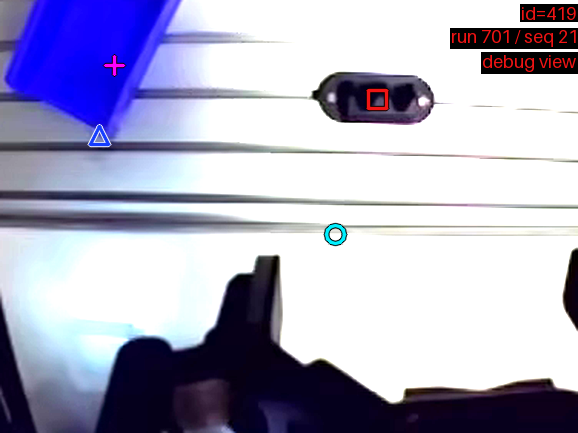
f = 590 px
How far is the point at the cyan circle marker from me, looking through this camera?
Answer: 555 mm.
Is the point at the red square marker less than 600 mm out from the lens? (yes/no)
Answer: Yes.
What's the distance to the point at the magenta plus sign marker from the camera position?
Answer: 502 mm.
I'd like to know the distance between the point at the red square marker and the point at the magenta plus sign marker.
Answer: 236 mm.
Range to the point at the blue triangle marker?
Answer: 526 mm.
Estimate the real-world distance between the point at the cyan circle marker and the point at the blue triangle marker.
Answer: 241 mm.
